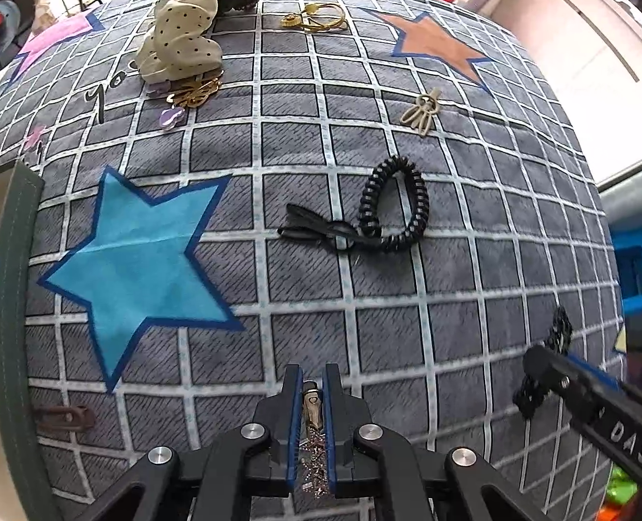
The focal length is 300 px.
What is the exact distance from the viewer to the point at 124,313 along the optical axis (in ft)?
0.440

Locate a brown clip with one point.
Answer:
[62,415]

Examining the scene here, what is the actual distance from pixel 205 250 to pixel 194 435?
0.097 meters

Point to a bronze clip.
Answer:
(421,110)

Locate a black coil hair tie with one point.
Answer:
(390,209)

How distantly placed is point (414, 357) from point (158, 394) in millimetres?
139

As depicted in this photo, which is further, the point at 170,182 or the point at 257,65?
the point at 257,65

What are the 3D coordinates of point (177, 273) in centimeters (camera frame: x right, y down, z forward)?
(-7.5, 0.6, 14.4)

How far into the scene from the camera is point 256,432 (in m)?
0.070

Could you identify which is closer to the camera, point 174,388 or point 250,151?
point 174,388

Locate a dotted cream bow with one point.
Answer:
(178, 42)

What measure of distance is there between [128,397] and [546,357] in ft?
0.755

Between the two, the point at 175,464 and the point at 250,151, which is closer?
the point at 175,464

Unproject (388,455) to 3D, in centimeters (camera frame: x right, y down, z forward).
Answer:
(1.8, 4.8, 6.2)

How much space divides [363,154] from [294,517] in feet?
0.720

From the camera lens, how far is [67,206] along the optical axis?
14.2cm

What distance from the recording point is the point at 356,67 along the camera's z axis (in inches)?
8.08

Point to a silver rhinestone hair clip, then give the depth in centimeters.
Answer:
[312, 418], 10.8 centimeters

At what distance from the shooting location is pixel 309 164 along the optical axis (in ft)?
0.562

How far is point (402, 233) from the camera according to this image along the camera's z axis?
0.164 meters

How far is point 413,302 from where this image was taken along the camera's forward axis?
160 millimetres

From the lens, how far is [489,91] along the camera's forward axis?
0.230 metres

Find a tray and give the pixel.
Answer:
(13, 275)
